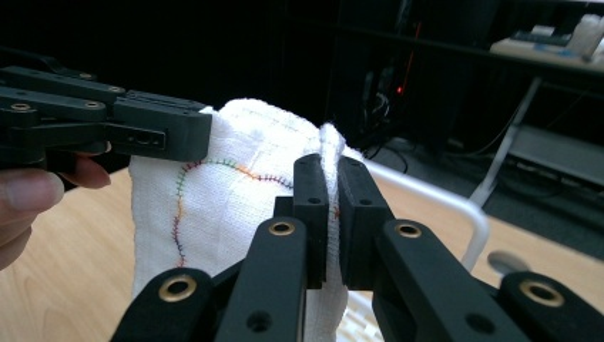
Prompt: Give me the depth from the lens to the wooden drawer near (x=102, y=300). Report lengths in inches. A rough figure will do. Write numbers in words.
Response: Not in the image.

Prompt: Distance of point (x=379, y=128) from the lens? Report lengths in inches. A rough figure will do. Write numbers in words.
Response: Seventy-six inches.

